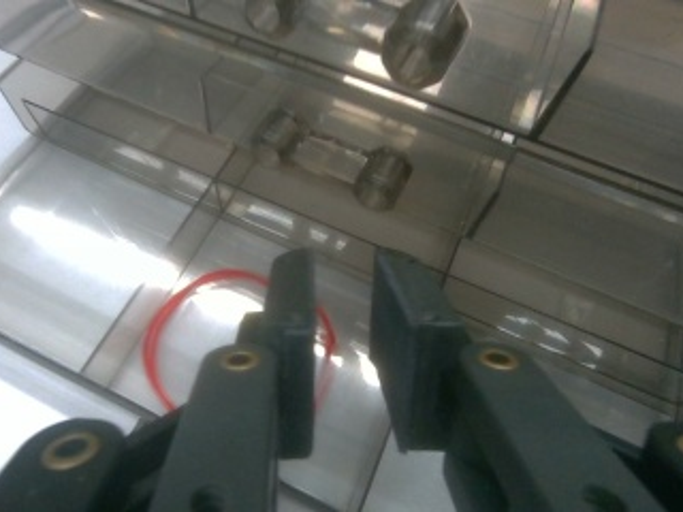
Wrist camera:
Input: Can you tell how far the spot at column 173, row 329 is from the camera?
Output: 13.3 cm
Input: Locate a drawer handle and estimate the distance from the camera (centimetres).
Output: column 338, row 161, 10.4 cm
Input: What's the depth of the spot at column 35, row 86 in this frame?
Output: 13.5 cm
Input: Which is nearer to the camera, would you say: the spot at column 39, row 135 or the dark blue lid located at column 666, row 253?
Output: not found
